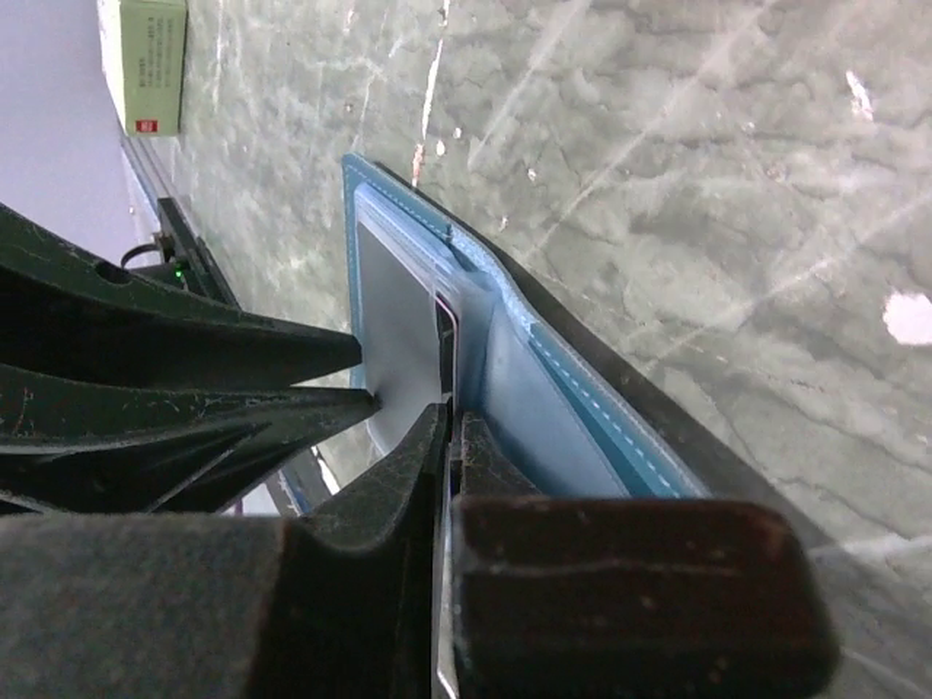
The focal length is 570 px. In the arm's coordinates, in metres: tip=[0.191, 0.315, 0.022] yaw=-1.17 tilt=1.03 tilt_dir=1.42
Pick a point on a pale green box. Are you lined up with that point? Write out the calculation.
Pale green box: pixel (140, 29)
Spot straight below the gripper: (500, 398)
Offset right in the picture ≈ -0.279 m
Offset up in the picture ≈ 0.107 m
Picture right, in the arm's axes = (cos(yaw), sin(yaw)) = (cos(-1.17), sin(-1.17)) = (0.390, -0.921)
Picture up, in the arm's axes = (-sin(yaw), cos(yaw)) = (0.921, 0.390)
Move = offset right × picture right + offset up × picture up = -0.279 × (0.390, -0.921) + 0.107 × (0.921, 0.390) = (-0.010, 0.299) m
Target = tip + move = (0.191, 0.315) + (-0.010, 0.299) = (0.181, 0.614) m
Distance to move = √((-0.010)² + 0.299²) = 0.299 m
Lined up (within 0.02 m)? 0.299 ≥ 0.02, so no
